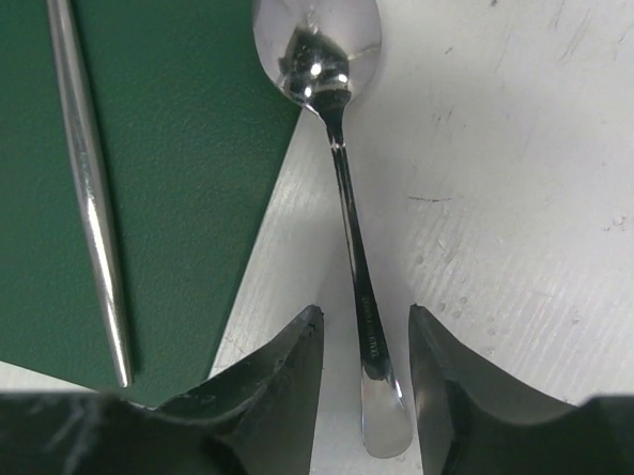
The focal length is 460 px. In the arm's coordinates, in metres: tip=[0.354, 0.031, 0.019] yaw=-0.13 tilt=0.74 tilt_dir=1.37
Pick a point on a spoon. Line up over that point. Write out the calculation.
Spoon: pixel (317, 34)
Spot straight below the gripper: (365, 315)
Offset right in the picture ≈ -0.014 m
Offset up in the picture ≈ 0.085 m
Picture right, in the arm's axes = (cos(yaw), sin(yaw)) = (cos(-0.13), sin(-0.13)) = (0.992, -0.130)
Picture up, in the arm's axes = (-sin(yaw), cos(yaw)) = (0.130, 0.992)
Move = offset right · picture right + offset up · picture up = -0.014 · (0.992, -0.130) + 0.085 · (0.130, 0.992) = (-0.003, 0.086) m
Target = tip + move = (0.354, 0.031) + (-0.003, 0.086) = (0.351, 0.117) m
Length of the move = √((-0.003)² + 0.086²) = 0.086 m
Already lined up (within 0.02 m)? 0.086 ≥ 0.02, so no
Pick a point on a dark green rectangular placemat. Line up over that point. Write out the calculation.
Dark green rectangular placemat: pixel (197, 120)
Spot straight below the gripper: (365, 315)
Offset right in the picture ≈ -0.051 m
Offset up in the picture ≈ 0.062 m
Picture right, in the arm's axes = (cos(yaw), sin(yaw)) = (cos(-0.13), sin(-0.13)) = (0.992, -0.130)
Picture up, in the arm's axes = (-sin(yaw), cos(yaw)) = (0.130, 0.992)
Move = offset right · picture right + offset up · picture up = -0.051 · (0.992, -0.130) + 0.062 · (0.130, 0.992) = (-0.043, 0.068) m
Target = tip + move = (0.354, 0.031) + (-0.043, 0.068) = (0.311, 0.099) m
Length of the move = √((-0.043)² + 0.068²) = 0.080 m
Already lined up (within 0.02 m)? 0.080 ≥ 0.02, so no
